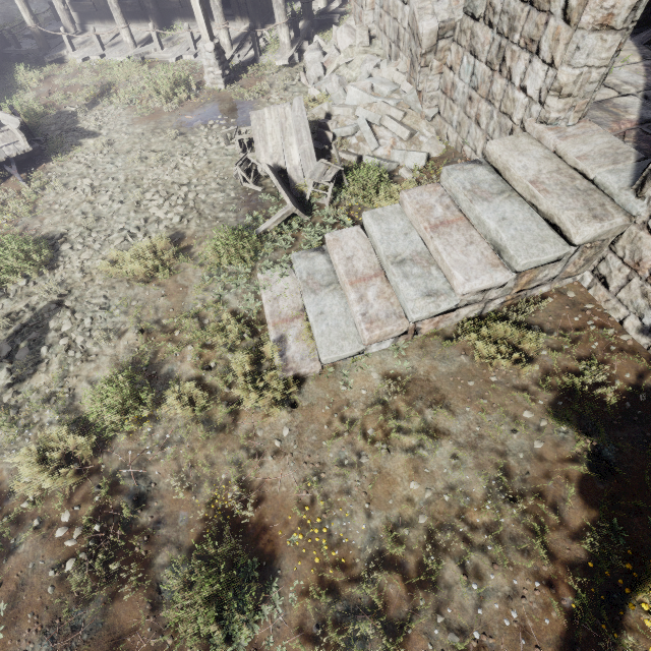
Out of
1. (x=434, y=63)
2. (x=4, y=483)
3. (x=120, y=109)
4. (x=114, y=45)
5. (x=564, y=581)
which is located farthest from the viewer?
(x=114, y=45)

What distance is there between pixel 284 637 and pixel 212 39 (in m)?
14.9

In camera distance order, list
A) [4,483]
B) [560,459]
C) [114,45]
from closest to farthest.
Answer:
[560,459], [4,483], [114,45]

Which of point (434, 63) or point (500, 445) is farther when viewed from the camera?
point (434, 63)

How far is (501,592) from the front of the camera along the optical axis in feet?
12.2

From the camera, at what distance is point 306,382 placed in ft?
17.7

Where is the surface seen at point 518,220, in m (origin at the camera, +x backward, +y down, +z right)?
(-4.80, -1.55, 2.85)

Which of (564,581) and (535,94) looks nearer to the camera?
(564,581)

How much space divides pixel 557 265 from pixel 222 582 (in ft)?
21.2

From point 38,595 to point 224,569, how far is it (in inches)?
88.2

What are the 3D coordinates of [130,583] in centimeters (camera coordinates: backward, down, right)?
(-429, 339, -256)

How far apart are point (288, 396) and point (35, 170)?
10140 millimetres

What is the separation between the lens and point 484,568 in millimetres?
3861

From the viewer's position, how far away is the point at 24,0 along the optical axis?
13125mm

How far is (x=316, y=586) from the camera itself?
13.4ft

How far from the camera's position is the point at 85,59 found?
1352 cm

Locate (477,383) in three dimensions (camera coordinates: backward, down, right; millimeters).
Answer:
(-4836, 869, 2259)

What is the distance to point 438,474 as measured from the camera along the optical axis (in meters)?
4.40

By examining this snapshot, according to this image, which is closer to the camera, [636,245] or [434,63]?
[636,245]

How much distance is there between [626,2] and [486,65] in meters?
2.39

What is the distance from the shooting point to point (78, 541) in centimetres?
440

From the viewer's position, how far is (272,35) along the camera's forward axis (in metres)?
13.3

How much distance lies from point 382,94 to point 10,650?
477 inches
